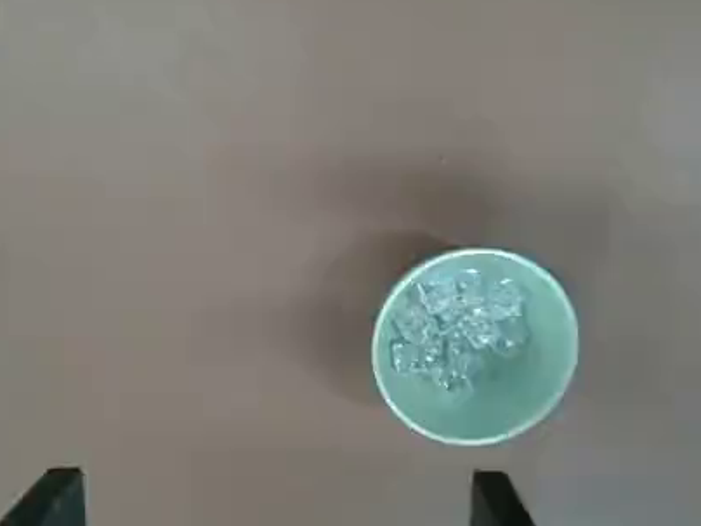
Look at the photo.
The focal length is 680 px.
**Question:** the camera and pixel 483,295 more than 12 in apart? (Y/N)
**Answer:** Y

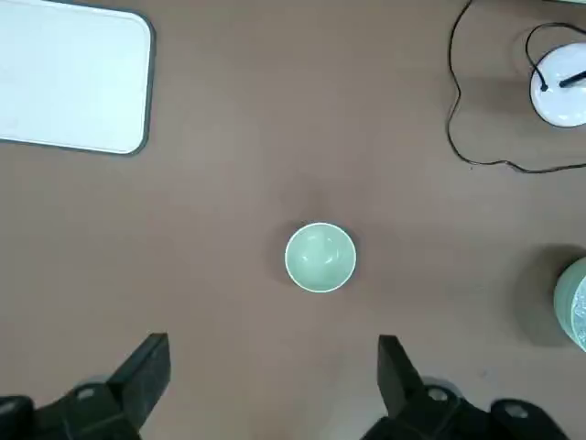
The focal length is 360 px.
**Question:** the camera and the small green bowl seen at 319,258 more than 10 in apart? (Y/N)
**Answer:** Y

